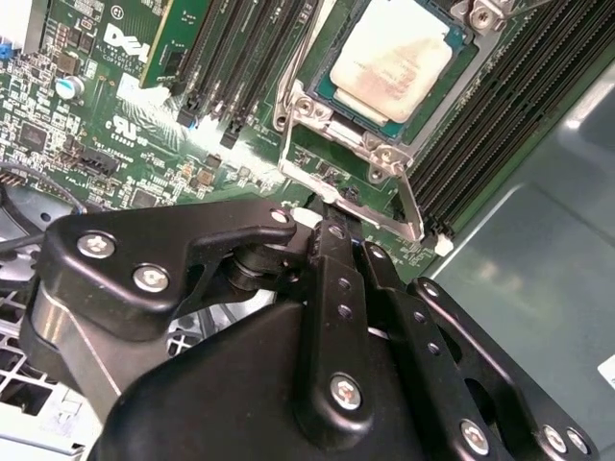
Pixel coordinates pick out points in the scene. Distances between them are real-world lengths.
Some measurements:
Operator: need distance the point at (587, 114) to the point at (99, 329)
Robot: 216 mm
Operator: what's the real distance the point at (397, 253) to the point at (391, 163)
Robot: 59 mm
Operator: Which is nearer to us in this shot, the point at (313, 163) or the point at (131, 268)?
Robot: The point at (131, 268)
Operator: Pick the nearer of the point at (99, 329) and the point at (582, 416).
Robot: The point at (99, 329)
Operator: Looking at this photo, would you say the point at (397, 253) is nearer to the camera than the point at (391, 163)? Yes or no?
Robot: No
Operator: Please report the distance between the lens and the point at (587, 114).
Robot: 179 mm
